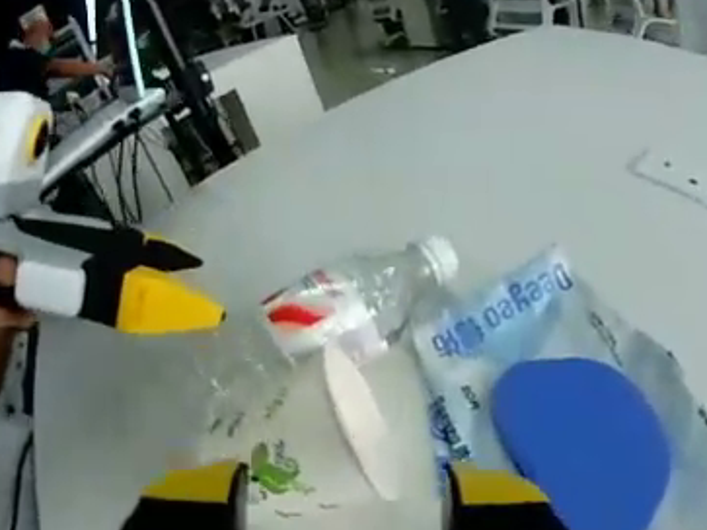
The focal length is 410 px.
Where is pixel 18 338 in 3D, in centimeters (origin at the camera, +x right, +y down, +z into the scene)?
(-74.7, 15.2, 67.7)

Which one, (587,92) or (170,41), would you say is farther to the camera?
(170,41)

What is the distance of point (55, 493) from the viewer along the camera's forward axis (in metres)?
0.214

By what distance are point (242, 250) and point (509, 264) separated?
239 millimetres

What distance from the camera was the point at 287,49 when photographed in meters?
1.779

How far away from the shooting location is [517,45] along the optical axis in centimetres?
68.4

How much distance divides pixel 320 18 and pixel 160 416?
5.432 metres

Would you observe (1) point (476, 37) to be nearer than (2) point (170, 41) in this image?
No

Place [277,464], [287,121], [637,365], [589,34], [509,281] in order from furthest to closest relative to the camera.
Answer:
[287,121] → [589,34] → [509,281] → [637,365] → [277,464]

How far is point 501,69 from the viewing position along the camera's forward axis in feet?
1.899

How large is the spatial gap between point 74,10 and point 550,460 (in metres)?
4.952

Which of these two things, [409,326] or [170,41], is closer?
[409,326]

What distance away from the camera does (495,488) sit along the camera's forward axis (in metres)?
0.087

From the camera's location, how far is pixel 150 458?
8.81 inches

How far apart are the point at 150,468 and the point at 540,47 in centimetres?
84.8

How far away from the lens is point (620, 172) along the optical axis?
1.000 feet

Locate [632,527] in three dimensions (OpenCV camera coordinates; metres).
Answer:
(0.118, 0.106, 0.114)

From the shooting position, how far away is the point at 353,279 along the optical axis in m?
0.215

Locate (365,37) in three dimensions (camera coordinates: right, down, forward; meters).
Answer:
(0.155, -2.638, 4.231)

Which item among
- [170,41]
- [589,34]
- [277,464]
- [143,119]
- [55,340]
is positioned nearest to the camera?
[277,464]

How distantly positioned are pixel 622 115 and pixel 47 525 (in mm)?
680

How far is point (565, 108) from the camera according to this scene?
1.387ft

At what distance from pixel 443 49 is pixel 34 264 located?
3957 millimetres
